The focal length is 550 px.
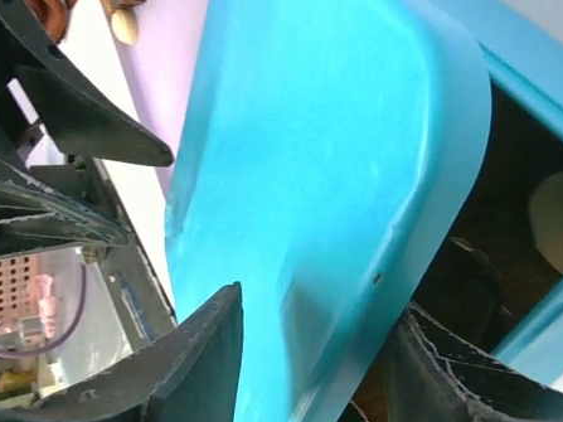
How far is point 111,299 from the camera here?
631mm

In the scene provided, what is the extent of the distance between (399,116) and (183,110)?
334 millimetres

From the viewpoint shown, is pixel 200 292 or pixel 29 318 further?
pixel 29 318

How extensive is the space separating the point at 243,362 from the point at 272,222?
0.047 m

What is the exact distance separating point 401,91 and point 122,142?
22.9 cm

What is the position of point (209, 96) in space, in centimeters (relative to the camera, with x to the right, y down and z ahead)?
(-3.0, -4.8, 23.6)

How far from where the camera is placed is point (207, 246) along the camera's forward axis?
8.89 inches

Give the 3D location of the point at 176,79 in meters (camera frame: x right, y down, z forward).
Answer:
(-0.080, -0.100, 0.429)

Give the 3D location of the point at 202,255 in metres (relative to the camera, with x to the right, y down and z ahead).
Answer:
(-0.033, 0.019, 0.232)

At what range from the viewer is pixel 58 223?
269 millimetres

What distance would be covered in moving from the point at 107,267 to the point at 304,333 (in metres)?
0.543

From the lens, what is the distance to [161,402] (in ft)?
0.235

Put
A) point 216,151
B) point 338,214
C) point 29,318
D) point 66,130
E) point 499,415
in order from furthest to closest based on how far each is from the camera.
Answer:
1. point 29,318
2. point 66,130
3. point 216,151
4. point 338,214
5. point 499,415

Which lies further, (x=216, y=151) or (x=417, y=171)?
(x=216, y=151)

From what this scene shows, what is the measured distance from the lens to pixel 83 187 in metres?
0.645

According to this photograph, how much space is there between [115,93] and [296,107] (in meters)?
0.450

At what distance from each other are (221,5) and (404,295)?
16.0 centimetres

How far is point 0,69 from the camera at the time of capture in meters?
0.287

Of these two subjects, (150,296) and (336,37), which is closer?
(336,37)

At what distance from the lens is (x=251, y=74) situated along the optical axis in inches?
7.48

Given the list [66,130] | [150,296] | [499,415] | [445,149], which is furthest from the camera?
[150,296]

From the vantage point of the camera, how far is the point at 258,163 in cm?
17.8

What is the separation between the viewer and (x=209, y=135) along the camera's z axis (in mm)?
233
